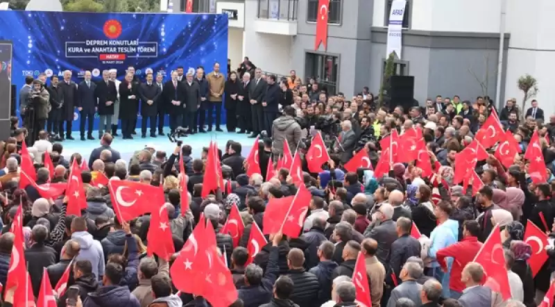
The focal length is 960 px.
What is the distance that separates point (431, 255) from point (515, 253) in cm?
112

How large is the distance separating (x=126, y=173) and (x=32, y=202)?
1.67 metres

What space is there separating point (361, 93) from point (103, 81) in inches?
315

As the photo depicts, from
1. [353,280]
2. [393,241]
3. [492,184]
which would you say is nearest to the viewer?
[353,280]

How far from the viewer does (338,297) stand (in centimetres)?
824

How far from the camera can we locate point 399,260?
10.3m

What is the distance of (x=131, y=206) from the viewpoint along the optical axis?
35.8 feet

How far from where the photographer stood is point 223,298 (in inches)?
331

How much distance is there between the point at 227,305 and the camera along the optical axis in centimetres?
838

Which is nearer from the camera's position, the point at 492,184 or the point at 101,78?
the point at 492,184

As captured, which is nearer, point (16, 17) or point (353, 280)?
point (353, 280)

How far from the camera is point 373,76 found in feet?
105

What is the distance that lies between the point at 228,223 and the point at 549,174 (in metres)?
7.45

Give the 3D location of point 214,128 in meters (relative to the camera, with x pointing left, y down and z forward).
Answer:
(1.77, -0.71, 26.92)

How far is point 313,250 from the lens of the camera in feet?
35.2

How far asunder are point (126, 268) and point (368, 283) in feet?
7.94

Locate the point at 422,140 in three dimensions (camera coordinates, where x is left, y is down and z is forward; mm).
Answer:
(-2414, -214, 15977)

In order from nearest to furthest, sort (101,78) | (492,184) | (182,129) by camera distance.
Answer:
(492,184), (182,129), (101,78)

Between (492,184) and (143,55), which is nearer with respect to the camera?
(492,184)

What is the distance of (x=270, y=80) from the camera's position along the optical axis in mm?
24688

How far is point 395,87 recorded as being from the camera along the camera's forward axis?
2547 centimetres

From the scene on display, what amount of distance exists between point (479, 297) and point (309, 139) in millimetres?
11645

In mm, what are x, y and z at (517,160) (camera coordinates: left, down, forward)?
(-4092, 113, 16344)
